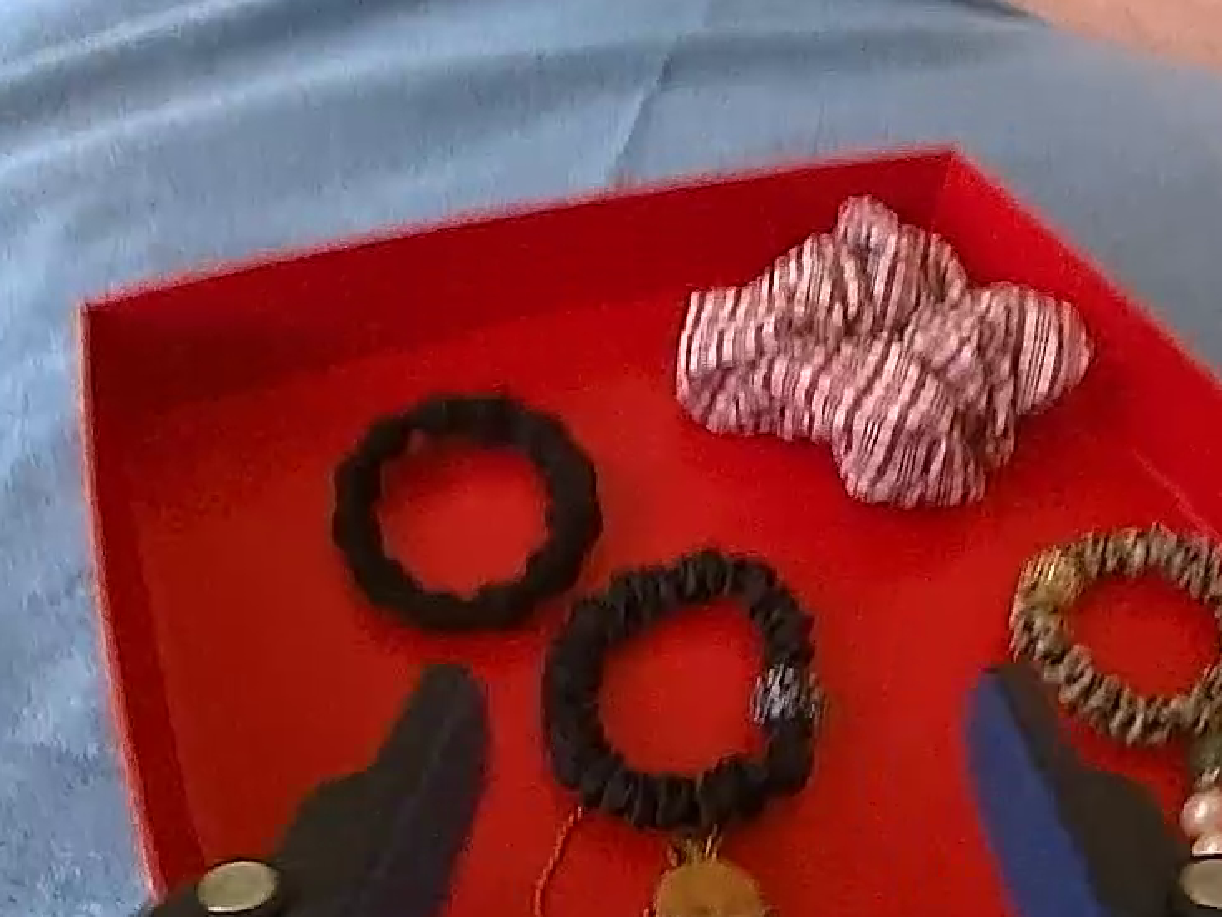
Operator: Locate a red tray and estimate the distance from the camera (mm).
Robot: (210, 640), 169 mm
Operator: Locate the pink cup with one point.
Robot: I don't see a pink cup.
